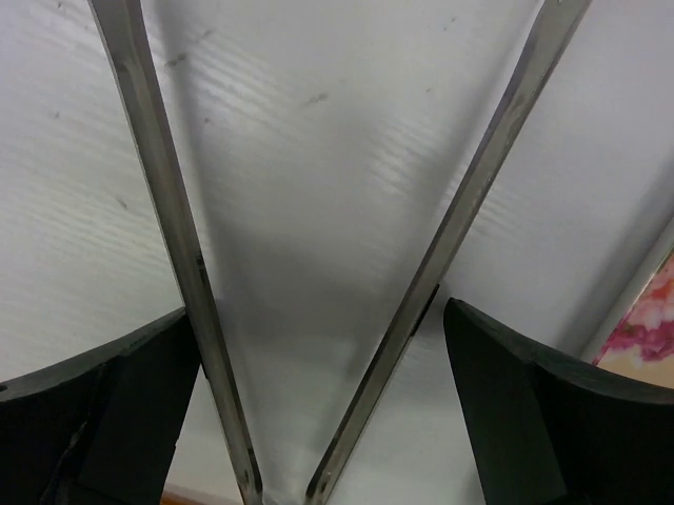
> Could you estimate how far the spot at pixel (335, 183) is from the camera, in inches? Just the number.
5.5
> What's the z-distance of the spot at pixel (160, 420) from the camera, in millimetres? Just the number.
110
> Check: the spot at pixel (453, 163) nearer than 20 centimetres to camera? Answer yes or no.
yes
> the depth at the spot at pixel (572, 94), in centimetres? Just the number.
13.0
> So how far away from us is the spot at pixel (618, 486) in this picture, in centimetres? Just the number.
6.0
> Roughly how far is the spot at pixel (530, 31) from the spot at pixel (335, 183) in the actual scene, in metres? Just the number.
0.075
